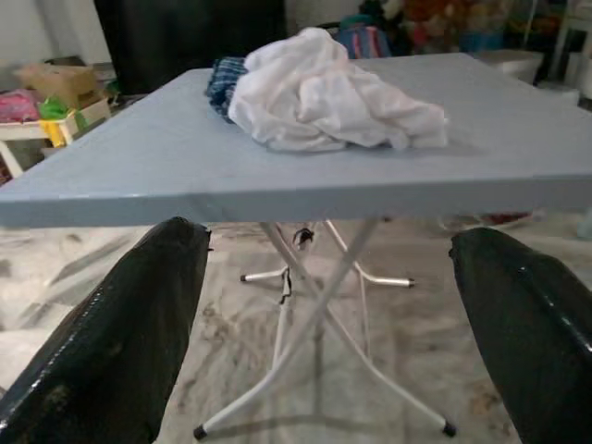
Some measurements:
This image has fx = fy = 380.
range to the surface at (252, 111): 483 mm
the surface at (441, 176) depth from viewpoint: 391 mm
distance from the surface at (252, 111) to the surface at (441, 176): 246 mm
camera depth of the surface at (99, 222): 443 mm
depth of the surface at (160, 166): 487 mm
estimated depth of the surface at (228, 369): 1073 mm
